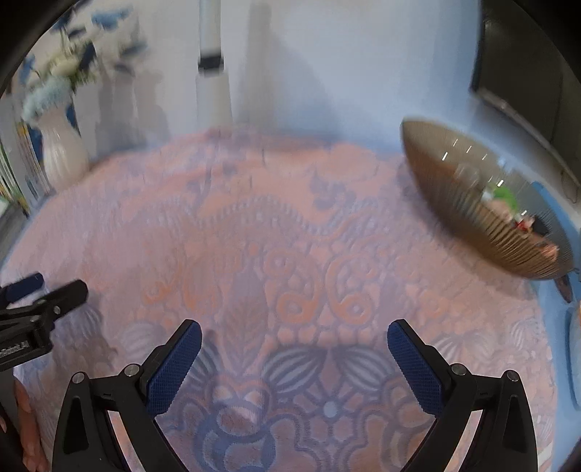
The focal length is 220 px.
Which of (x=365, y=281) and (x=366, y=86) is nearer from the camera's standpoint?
(x=365, y=281)

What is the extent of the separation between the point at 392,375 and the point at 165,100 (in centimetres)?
49.0

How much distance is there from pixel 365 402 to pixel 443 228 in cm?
18.1

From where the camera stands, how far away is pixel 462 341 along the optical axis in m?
0.117

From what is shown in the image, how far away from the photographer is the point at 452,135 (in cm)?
22.0

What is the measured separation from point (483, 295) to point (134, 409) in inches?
9.19

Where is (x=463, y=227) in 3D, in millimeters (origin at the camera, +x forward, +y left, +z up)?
(141, -137, 24)

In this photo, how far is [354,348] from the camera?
0.120m

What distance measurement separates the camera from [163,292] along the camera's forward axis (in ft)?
0.445

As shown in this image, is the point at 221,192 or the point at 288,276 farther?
the point at 221,192

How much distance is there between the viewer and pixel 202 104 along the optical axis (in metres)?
0.231

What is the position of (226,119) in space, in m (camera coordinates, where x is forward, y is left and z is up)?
(0.260, 0.092, 0.193)

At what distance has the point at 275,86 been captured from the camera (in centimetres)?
27.9

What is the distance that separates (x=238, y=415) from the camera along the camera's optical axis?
9.3cm

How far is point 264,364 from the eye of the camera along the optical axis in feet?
0.370

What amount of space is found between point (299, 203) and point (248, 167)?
76 mm

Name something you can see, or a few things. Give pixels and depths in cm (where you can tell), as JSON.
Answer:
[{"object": "dark screen", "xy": [523, 73]}, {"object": "ribbed brown bowl", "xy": [472, 214], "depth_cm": 12.1}, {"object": "white lamp post", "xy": [212, 80], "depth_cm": 20.4}, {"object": "pink patterned cloth", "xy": [291, 254], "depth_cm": 16.2}]

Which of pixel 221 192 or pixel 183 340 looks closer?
pixel 183 340
